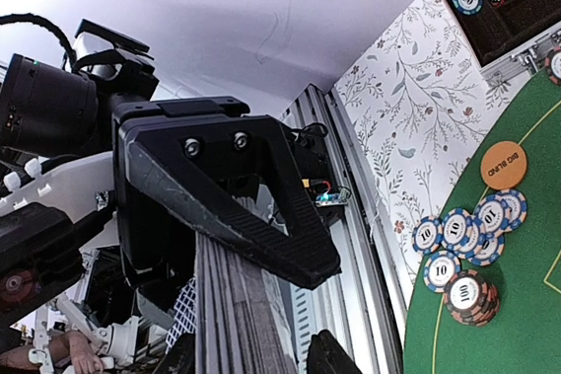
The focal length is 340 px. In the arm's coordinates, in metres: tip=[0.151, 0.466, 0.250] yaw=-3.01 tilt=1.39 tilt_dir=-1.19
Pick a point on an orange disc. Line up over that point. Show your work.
Orange disc: pixel (503, 165)
Where the gripper would land: (497, 363)
Offset right in the picture: about 0.084 m
Offset up in the picture: about 0.152 m
Picture right, in the arm's axes = (cos(yaw), sin(yaw)) = (cos(-3.01), sin(-3.01)) = (-0.991, -0.131)
Picture up, in the arm's axes = (-sin(yaw), cos(yaw)) = (0.131, -0.991)
Move = offset right * picture right + offset up * picture up = 0.084 * (-0.991, -0.131) + 0.152 * (0.131, -0.991) = (-0.063, -0.162) m
Goal = tip + move = (0.151, 0.466) + (-0.063, -0.162) = (0.088, 0.304) m
Distance to move = sqrt((-0.063)^2 + (-0.162)^2) = 0.174 m
Lined up before moving (within 0.02 m)? 0.174 >= 0.02, so no
